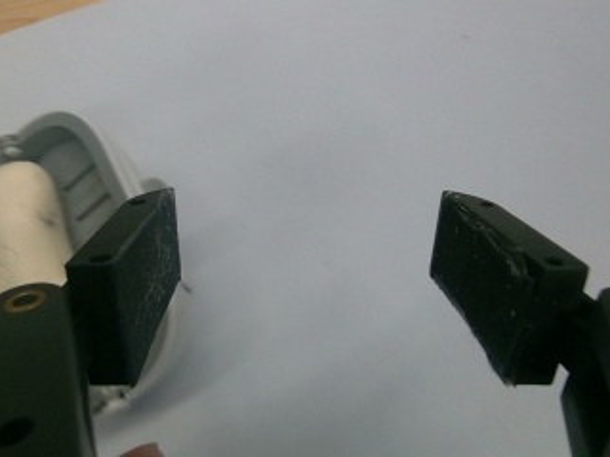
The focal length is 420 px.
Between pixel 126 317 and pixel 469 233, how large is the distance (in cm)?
7.4

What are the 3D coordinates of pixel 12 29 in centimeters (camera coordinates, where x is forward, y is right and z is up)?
(23.7, -17.6, 12.0)

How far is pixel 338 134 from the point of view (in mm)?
244

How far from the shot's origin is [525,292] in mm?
77

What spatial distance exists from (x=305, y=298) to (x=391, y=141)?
107 mm

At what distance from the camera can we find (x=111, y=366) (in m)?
0.07

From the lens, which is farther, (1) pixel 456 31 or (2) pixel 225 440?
(1) pixel 456 31

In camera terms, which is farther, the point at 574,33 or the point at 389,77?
the point at 574,33

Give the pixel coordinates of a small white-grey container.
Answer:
(56,179)

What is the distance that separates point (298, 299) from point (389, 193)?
80 mm

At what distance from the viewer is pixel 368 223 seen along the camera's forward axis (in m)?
0.23

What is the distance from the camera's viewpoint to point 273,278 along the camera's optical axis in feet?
0.70

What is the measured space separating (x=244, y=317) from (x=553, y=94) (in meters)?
0.24

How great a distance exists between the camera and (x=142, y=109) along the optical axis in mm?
233

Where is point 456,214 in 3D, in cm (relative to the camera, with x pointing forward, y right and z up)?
(10.0, 3.6, 0.3)

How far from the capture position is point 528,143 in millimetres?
259

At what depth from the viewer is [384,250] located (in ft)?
0.74
